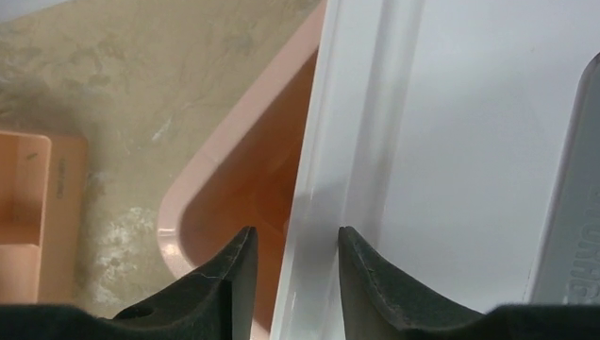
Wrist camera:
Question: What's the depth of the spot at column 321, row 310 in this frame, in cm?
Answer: 16 centimeters.

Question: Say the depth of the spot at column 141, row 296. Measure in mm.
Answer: It's 339 millimeters away.

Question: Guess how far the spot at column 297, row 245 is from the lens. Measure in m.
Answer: 0.15 meters or so.

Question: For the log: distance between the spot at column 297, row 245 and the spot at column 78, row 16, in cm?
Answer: Approximately 29 centimeters.

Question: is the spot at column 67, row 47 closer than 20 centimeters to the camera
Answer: No.

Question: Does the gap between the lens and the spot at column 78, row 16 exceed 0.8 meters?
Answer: No.

